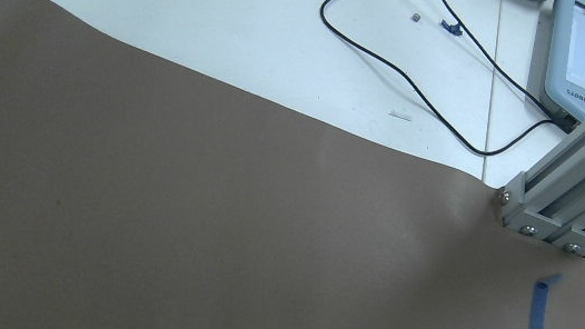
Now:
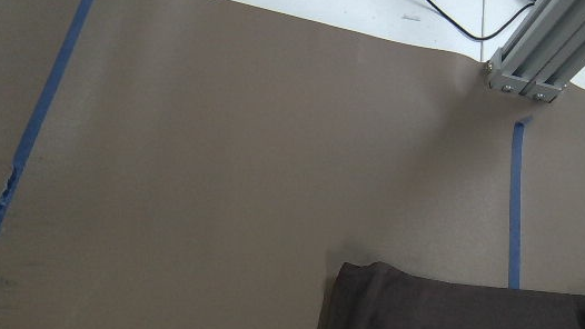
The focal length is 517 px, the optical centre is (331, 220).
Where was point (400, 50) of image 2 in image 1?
[381, 155]
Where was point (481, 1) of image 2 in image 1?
[486, 109]
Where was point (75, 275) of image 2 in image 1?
out of view
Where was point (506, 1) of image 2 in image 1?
[516, 113]
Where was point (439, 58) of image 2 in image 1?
[435, 174]
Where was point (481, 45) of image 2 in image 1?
[483, 160]
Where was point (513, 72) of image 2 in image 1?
[540, 210]
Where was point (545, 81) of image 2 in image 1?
[584, 229]
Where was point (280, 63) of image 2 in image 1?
[199, 150]
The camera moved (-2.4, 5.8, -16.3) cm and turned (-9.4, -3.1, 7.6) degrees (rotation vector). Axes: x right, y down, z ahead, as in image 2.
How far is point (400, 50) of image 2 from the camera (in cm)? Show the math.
Same point in image 1: (381, 155)
Lens distortion: small
With the camera's turn undone = (381, 155) rotated by (9.4, 3.1, -7.6) degrees = (396, 57)
Shift in y = 57 − 50 = 7 px, too small to triangulate
Depth by eye ≈ 48.9 cm
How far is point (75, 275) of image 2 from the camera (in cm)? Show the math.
Same point in image 1: out of view, so can't triangulate
Depth by eye ≈ 36.6 cm
